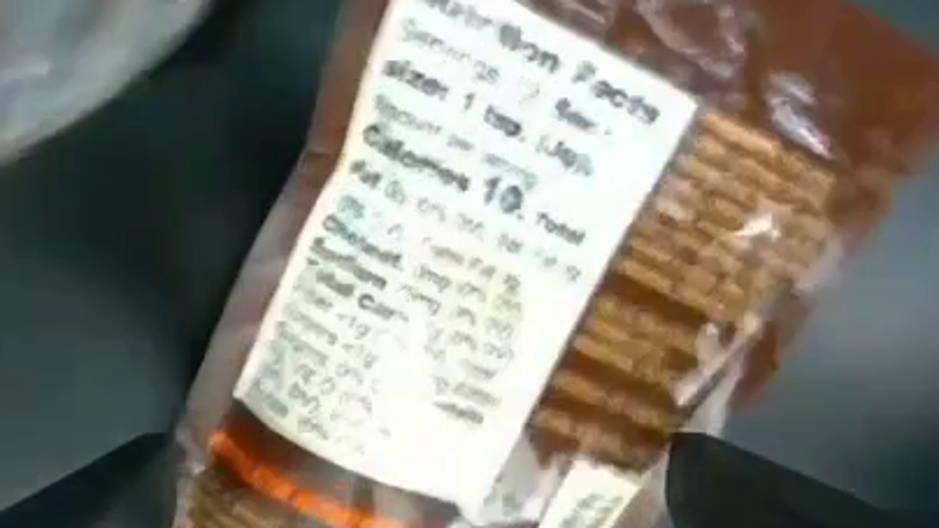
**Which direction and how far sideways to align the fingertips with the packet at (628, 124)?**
Estimate: 1.9 centimeters to the right.

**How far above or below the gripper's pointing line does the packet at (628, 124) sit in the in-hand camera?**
The packet at (628, 124) is 4.9 centimeters up.

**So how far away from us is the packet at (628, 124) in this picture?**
Depth: 8.6 centimeters.

